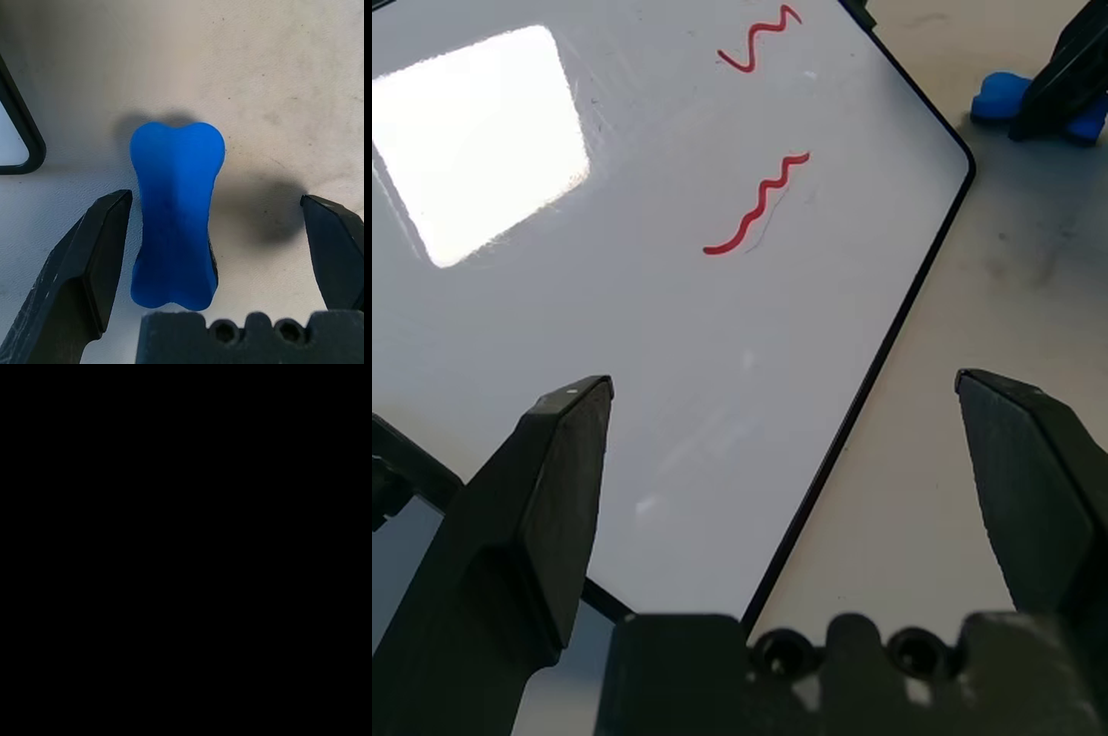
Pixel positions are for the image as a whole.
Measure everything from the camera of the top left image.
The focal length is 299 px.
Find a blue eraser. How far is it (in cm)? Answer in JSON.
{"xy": [176, 221], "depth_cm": 11.2}
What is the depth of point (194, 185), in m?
0.11
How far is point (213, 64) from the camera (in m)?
0.12
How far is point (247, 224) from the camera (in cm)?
13.5
